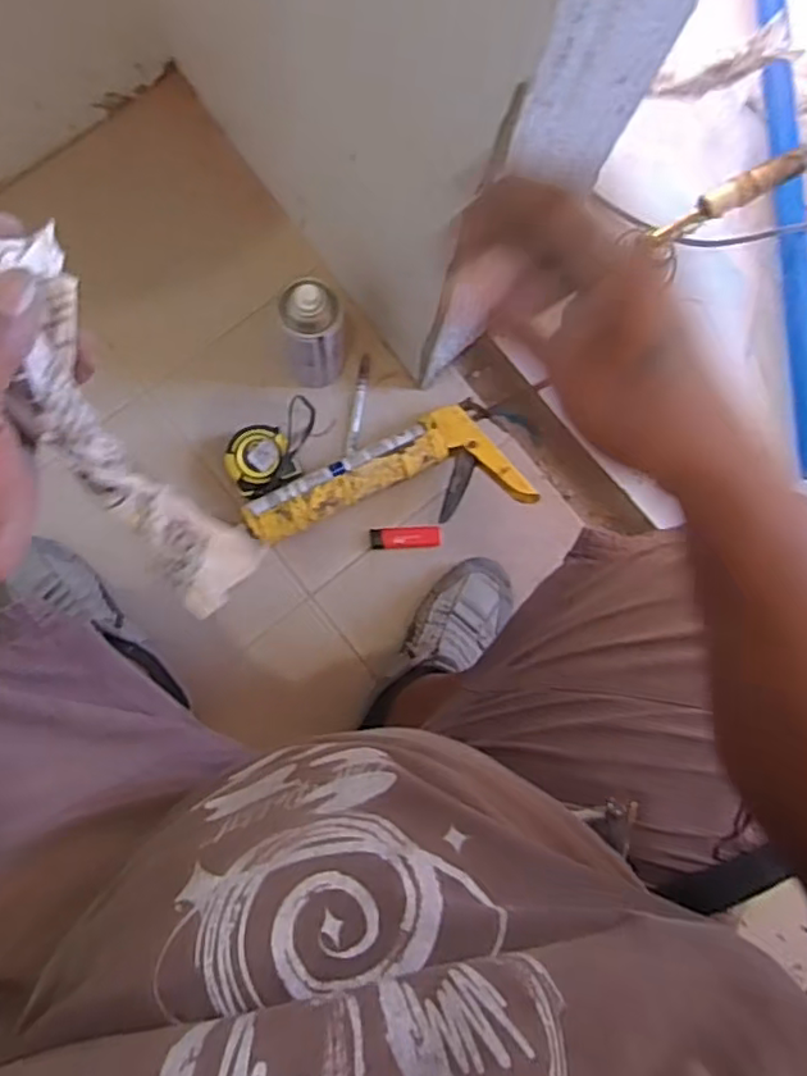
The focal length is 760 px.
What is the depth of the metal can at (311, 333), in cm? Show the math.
Edges: (304, 278), (326, 387)
True size across the view ≈ 11.6 cm
Apparent size = √((326 − 304)² + (387 − 278)²) = 111 px
Distance = focal length × true size / apparent size = 760 × 11.6 / 111 = 79.4 cm
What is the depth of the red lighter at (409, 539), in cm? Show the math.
Edges: (369, 539), (441, 536)
True size across the view ≈ 8.2 cm
Apparent size = √((441 − 369)² + (539 − 536)²) = 72 px
Distance = focal length × true size / apparent size = 760 × 8.2 / 72 = 86.6 cm
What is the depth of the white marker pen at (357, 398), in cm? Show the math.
Edges: (367, 353), (349, 454)
True size across the view ≈ 11.8 cm
Apparent size = √((367 − 349)² + (454 − 353)²) = 103 px
Distance = focal length × true size / apparent size = 760 × 11.8 / 103 = 87.1 cm
